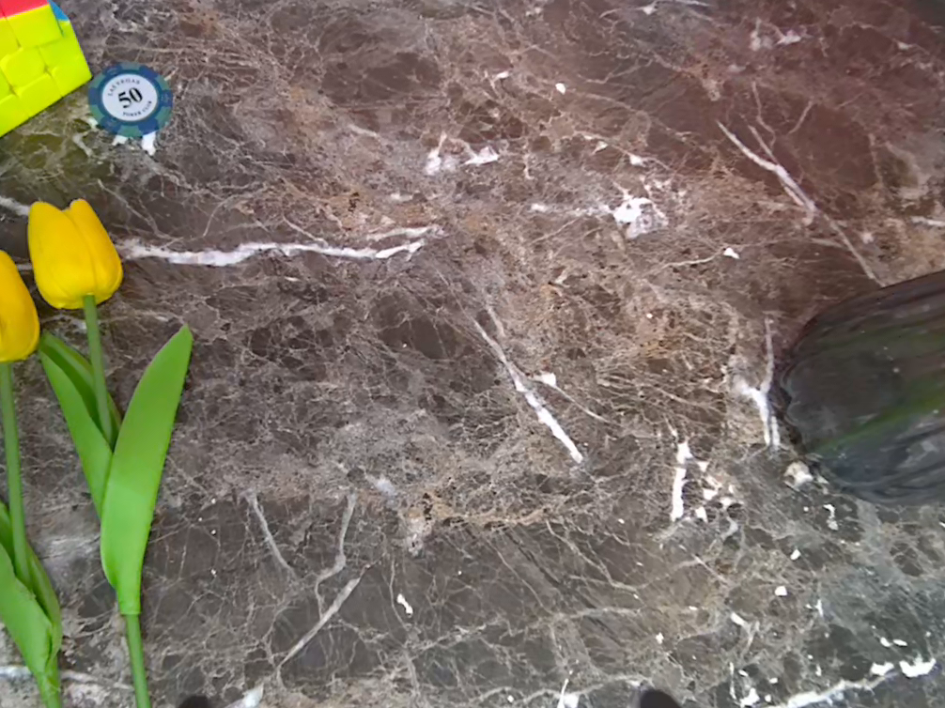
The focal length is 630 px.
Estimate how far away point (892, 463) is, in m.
0.294
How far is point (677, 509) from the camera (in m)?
0.318
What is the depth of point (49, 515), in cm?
26.3
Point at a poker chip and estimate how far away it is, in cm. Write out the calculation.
Position in the image: (128, 93)
Edge pixels: (130, 65), (130, 136)
Apparent size = 136 - 65 = 71 px
Real size ≈ 3.8 cm
Depth = focal length * real size / apparent size = 630 * 3.8 / 71 = 33.7 cm
